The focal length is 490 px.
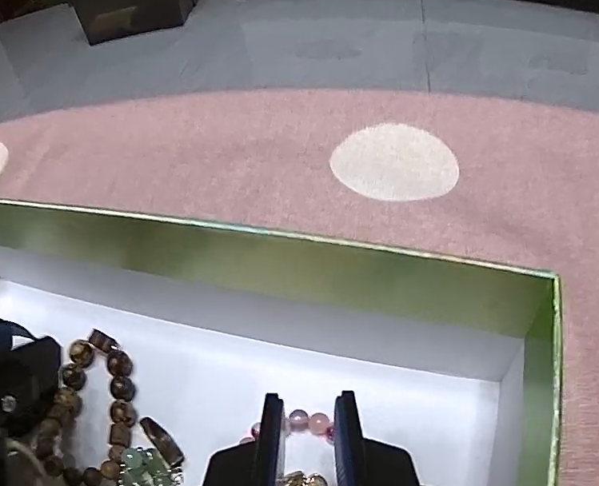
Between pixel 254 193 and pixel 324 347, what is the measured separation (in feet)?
0.35

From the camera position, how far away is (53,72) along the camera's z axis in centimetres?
146.7

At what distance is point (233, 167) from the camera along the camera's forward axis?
11.29 inches

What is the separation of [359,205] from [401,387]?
104 mm

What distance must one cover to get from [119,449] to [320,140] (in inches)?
7.99

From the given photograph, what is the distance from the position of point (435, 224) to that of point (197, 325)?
0.410 ft

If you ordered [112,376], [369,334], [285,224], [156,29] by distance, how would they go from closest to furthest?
[369,334]
[112,376]
[285,224]
[156,29]

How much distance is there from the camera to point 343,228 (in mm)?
246

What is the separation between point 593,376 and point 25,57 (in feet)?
6.73

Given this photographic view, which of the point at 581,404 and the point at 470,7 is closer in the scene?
the point at 581,404

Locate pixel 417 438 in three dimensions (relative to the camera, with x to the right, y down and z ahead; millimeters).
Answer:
(44, 73, 171)

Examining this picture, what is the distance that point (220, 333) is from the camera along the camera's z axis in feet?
0.69

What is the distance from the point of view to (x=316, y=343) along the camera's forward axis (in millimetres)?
193

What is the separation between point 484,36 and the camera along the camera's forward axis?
126.3cm

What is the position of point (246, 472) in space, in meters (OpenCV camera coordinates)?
(-0.011, 0.045, 0.089)

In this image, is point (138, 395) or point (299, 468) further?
point (138, 395)

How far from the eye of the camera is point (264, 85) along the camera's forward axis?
3.891ft

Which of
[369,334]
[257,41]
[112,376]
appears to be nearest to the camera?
[369,334]

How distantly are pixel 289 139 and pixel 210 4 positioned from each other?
1.54 m

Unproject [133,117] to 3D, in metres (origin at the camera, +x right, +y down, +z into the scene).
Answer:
(-0.119, -0.092, 0.334)

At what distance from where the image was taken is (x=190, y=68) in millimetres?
1291

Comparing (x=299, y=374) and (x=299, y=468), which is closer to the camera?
(x=299, y=468)

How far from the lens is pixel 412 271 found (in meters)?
0.14
